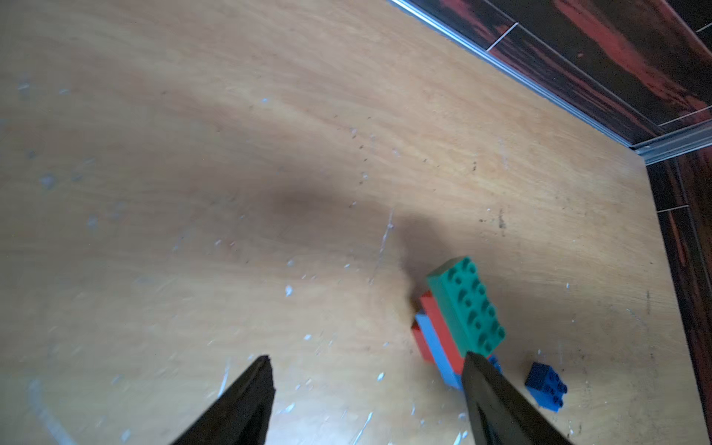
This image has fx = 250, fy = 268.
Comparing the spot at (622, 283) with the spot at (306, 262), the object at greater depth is the spot at (622, 283).
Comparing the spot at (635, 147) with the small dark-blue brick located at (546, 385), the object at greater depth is the spot at (635, 147).
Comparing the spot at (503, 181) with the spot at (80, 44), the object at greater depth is the spot at (503, 181).
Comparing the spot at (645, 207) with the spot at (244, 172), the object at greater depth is the spot at (645, 207).
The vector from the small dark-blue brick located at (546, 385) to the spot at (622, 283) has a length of 299 mm.
